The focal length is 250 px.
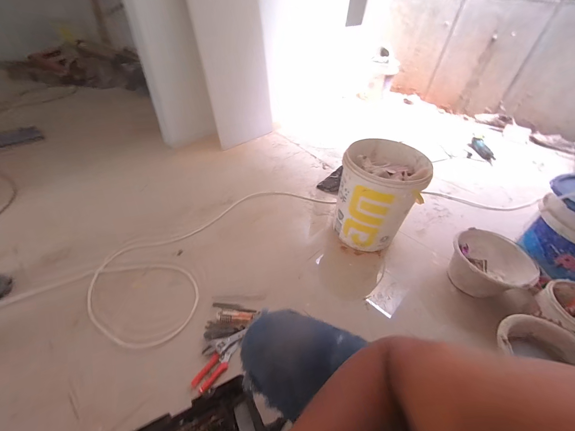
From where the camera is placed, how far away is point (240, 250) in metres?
1.023

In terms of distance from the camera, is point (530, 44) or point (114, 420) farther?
point (530, 44)

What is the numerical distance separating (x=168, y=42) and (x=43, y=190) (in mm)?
1054

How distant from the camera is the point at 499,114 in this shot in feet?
6.963

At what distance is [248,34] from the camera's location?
143.3cm

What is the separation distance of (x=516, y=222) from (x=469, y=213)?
186mm

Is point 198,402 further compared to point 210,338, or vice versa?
point 210,338

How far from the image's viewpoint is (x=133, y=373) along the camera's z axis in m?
0.671

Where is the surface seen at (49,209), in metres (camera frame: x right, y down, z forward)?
(-1.160, -0.028, 1.223)

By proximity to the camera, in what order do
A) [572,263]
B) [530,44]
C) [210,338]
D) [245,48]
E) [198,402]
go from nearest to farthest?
[198,402], [210,338], [572,263], [245,48], [530,44]

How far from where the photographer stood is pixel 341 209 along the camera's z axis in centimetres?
100.1

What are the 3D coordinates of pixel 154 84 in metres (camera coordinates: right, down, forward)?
(-0.729, -0.718, 1.377)

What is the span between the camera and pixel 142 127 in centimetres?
217.6

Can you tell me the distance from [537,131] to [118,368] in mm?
3018

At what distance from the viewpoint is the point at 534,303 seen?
757mm

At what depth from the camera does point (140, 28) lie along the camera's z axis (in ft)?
3.998

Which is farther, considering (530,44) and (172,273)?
(530,44)

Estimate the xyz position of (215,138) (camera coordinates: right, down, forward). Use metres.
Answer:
(-0.443, -0.476, 1.556)

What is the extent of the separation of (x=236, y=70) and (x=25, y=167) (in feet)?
4.443

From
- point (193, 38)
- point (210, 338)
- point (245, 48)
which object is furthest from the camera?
point (245, 48)

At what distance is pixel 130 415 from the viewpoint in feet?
1.966

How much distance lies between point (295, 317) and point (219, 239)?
67.5cm

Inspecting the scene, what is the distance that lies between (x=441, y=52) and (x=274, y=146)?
183.4 centimetres
